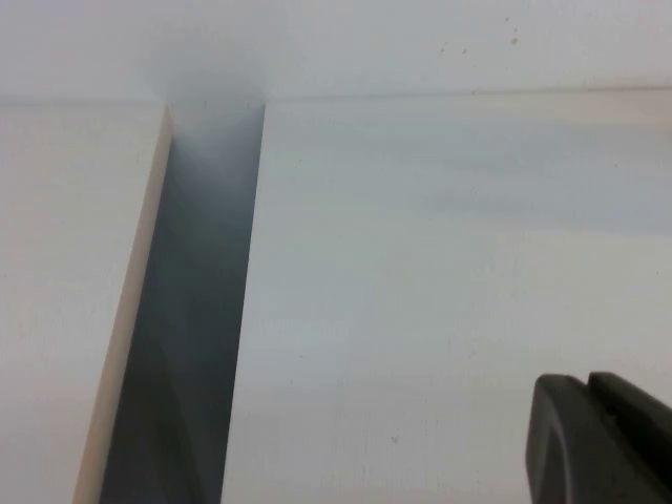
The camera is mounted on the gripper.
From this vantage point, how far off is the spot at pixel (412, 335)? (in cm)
35.9 centimetres.

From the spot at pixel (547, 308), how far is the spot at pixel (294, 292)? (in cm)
15.0 centimetres.

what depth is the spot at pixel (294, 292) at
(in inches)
15.2 inches.

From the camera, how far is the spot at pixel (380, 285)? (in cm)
38.9 centimetres.

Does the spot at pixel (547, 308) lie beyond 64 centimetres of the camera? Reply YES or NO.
NO.

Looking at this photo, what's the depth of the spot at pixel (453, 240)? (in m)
0.422 metres.

